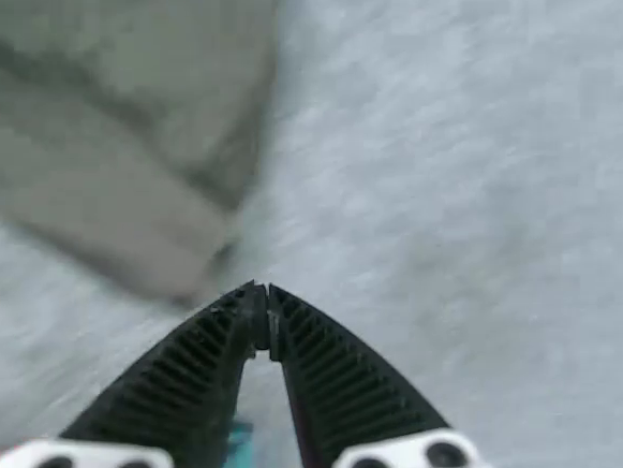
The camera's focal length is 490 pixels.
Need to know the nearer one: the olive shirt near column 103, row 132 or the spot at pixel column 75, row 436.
The spot at pixel column 75, row 436
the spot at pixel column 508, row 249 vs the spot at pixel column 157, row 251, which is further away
The spot at pixel column 508, row 249
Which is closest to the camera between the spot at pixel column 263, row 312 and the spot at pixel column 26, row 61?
The spot at pixel column 263, row 312
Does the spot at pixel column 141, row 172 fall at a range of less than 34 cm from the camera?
Yes
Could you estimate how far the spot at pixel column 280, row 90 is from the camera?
21.7 cm
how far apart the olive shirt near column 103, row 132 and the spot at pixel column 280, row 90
7.8 cm
